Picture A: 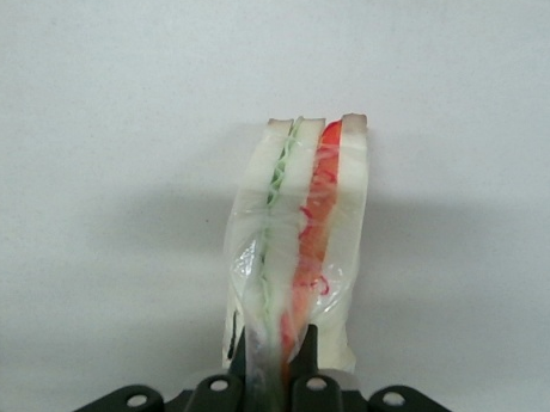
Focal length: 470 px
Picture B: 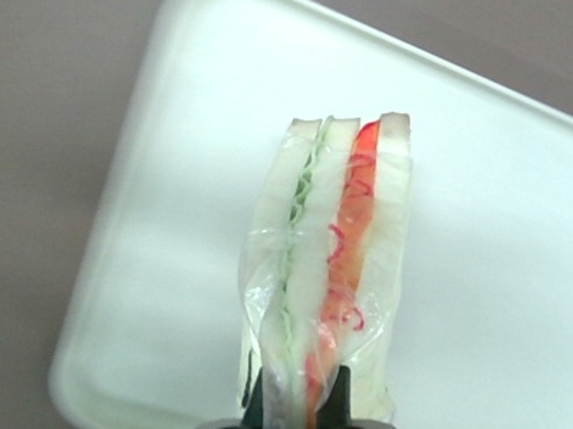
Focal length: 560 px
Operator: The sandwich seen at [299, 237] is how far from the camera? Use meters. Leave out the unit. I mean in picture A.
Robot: 0.149
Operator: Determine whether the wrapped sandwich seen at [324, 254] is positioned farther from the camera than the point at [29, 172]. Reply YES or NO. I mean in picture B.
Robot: NO
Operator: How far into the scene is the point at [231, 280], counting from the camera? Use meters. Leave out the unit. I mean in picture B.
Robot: 0.322
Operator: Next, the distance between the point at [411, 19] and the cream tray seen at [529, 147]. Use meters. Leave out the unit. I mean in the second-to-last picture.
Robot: 0.092
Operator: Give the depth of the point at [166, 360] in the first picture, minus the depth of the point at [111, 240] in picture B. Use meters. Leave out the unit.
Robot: -0.066
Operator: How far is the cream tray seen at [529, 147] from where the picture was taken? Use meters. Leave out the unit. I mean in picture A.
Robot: 0.235
